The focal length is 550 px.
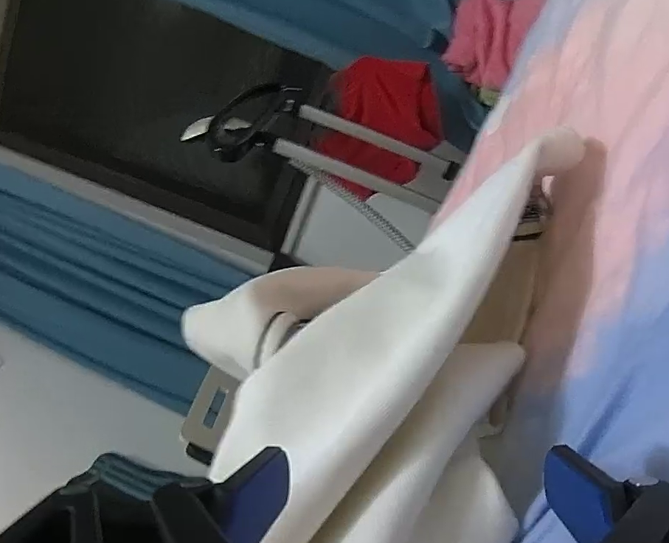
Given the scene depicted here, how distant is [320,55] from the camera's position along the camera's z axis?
1.622 meters

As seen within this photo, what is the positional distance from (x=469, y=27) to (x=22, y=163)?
6.505 ft

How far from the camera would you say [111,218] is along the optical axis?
84.16 inches

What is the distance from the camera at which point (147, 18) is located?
6.142ft

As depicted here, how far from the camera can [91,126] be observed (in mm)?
2078

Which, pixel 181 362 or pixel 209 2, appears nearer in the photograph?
pixel 209 2

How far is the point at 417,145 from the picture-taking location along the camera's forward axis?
136.1 cm

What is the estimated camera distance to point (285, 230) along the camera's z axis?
2063 mm

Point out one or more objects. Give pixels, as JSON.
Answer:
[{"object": "white garment", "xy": [397, 341]}]

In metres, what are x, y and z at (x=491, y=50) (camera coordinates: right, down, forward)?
(0.382, -0.585, 1.297)

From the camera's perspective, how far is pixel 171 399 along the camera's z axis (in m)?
2.330

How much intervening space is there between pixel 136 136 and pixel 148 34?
411 mm

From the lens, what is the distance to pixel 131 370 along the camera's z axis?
2332 millimetres

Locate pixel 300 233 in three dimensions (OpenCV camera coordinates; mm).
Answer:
(-125, -141, 1999)

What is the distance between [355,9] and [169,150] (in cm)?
91.7

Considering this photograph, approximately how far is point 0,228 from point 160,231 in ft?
3.060
